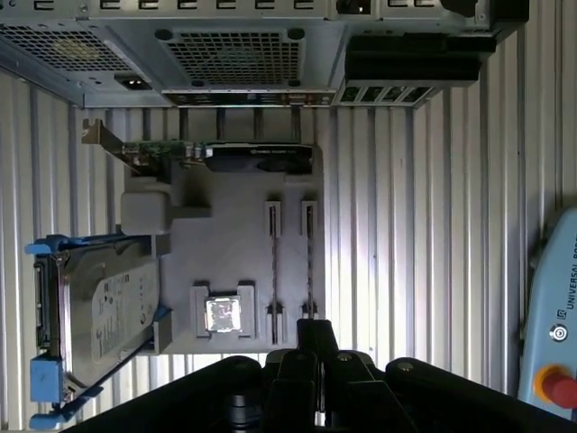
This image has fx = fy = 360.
What's the distance to the long card at (x=252, y=159) from the camera position? A rough figure will do.
Answer: Roughly 30 cm from the viewpoint.
Please report the distance between the lens and the spot at pixel (x=364, y=49). A rough figure will do.
Answer: I'd estimate 22 cm.
How much distance separates the camera from the spot at pixel (x=15, y=169)? A rough figure will do.
Answer: The depth is 37 cm.
Estimate, in the real 3D scene, the distance from the long card at (x=252, y=159) to the ram at (x=273, y=261). A rough figure will do.
Answer: Straight line: 11 cm.
Looking at this photo, what's the depth of the ram at (x=273, y=261)? A rough figure will do.
Answer: 36 cm from the camera.
Tell me the distance from the camera to the spot at pixel (x=425, y=35). A rough figure will do.
Answer: Somewhere near 22 cm.
Please determine how far apart the spot at pixel (x=496, y=134) and the spot at pixel (x=425, y=35) are. A rough figure will do.
Answer: Roughly 21 cm in a straight line.
